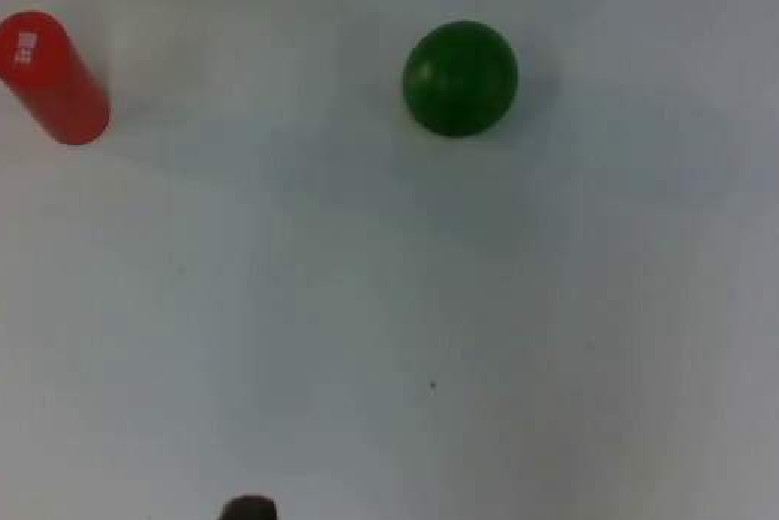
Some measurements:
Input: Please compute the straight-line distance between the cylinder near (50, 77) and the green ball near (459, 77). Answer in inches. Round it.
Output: 6
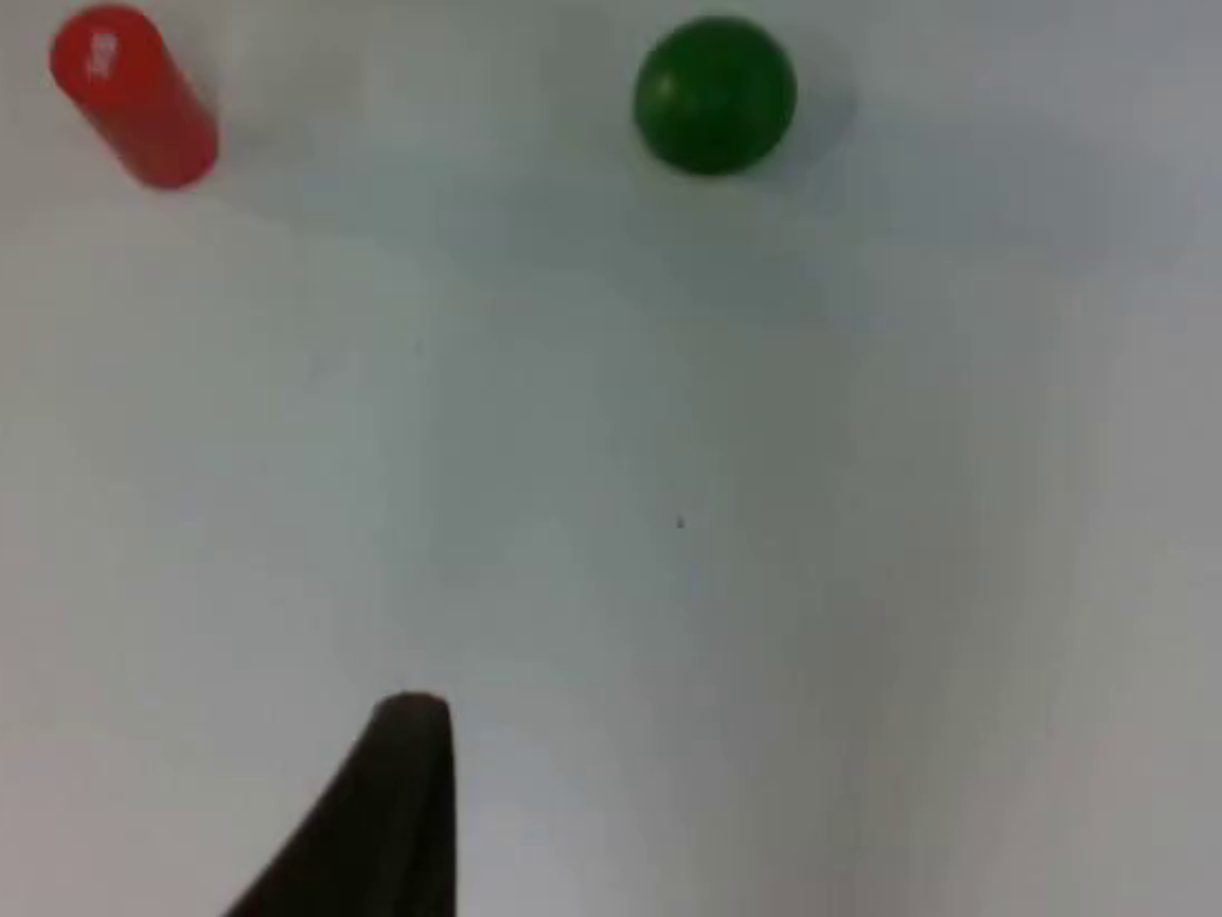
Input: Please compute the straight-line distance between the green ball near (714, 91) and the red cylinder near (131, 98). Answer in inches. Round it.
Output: 6
